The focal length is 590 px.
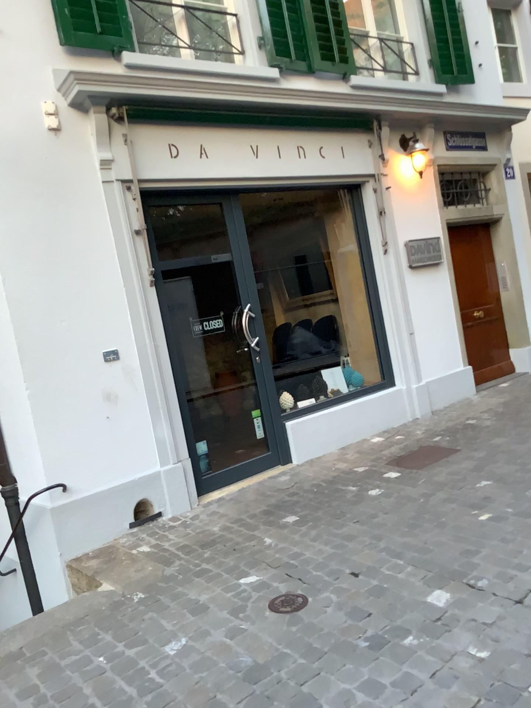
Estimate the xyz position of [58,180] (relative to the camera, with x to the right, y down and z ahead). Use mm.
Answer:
(-1393, -1125, 3965)

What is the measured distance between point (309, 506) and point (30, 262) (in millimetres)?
2438

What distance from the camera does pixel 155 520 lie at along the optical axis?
4141 millimetres

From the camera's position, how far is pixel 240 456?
16.3 feet

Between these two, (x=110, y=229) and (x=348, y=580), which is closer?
(x=348, y=580)

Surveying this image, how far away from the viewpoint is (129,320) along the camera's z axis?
4227mm

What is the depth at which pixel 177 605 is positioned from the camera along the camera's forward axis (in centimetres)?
288

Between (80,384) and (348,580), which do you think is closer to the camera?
(348,580)

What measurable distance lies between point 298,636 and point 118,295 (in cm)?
262

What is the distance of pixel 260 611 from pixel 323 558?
21.4 inches

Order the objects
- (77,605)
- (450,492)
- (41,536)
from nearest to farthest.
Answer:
(77,605), (450,492), (41,536)

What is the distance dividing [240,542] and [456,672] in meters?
1.64

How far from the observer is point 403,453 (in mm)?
4688

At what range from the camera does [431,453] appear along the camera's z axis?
179 inches

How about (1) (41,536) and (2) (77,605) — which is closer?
(2) (77,605)

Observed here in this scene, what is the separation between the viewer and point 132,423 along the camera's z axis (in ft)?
13.8

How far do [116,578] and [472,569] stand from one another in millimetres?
1940

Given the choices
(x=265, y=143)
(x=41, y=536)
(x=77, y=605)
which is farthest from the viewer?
(x=265, y=143)

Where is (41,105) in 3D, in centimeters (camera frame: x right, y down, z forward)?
(-149, -162, 393)

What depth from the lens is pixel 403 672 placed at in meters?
2.14

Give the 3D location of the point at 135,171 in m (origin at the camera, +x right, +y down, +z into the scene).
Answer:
(-0.93, -1.27, 4.25)

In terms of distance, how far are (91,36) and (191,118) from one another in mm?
895

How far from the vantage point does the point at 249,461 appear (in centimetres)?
491
